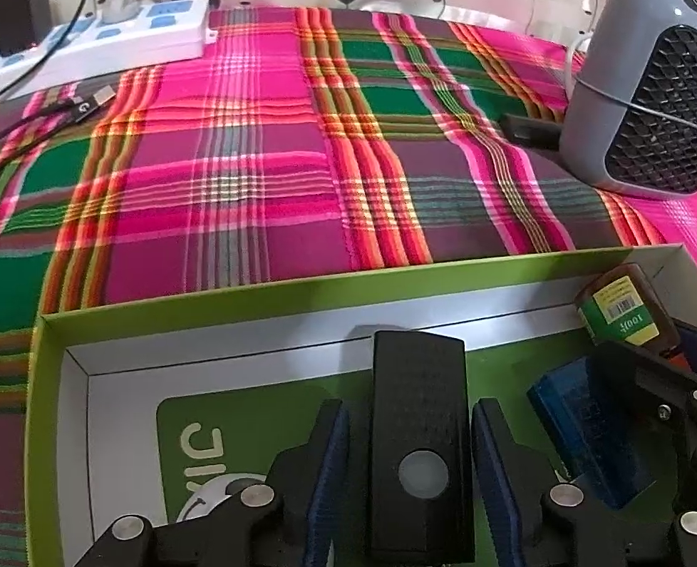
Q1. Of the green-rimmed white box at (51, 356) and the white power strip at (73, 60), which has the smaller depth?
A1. The green-rimmed white box is nearer the lens.

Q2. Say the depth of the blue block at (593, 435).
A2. It's 0.115 metres away.

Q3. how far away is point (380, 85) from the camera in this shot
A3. I'd estimate 0.260 metres.

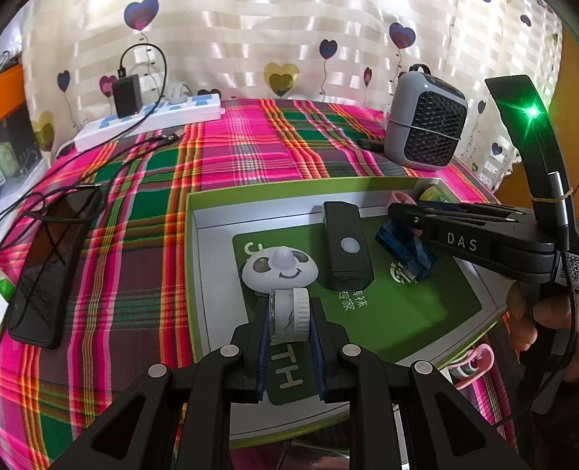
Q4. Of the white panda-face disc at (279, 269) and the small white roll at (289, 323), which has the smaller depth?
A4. The small white roll is nearer the lens.

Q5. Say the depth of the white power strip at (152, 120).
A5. It's 0.277 metres away.

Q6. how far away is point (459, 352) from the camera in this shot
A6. I'd estimate 0.090 metres.

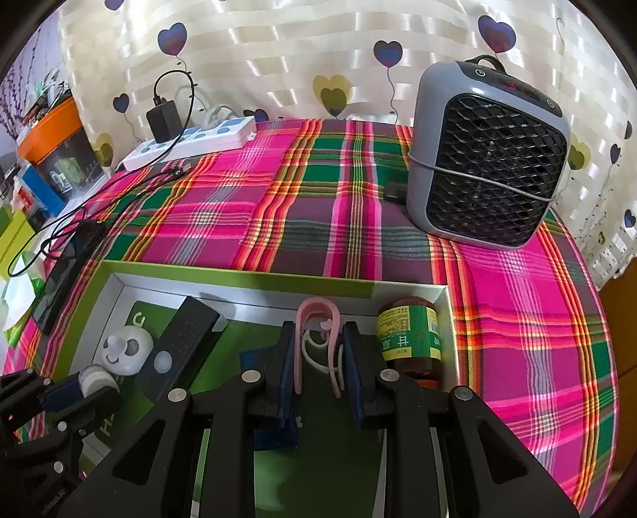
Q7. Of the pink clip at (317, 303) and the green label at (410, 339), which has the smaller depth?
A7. The green label is nearer the lens.

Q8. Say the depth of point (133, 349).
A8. It's 0.113 metres away.

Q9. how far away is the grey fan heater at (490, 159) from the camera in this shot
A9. I'd estimate 0.108 metres.

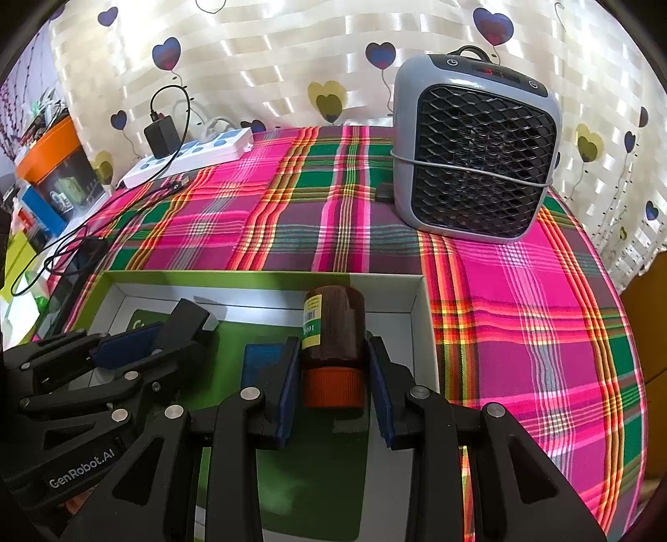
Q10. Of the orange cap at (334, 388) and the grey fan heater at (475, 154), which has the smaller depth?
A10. The orange cap is nearer the lens.

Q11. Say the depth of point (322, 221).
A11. It's 0.202 metres away.

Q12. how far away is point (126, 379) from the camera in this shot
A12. I'd estimate 0.075 metres.

